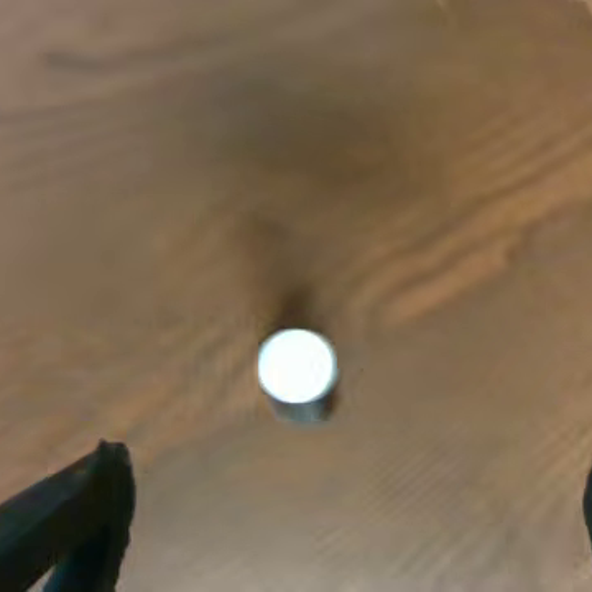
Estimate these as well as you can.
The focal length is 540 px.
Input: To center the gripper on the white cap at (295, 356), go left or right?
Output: left
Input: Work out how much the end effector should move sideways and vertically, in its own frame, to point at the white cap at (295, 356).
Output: 2.8 cm left, 5.0 cm down
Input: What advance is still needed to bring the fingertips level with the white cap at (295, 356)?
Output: 12.8 cm
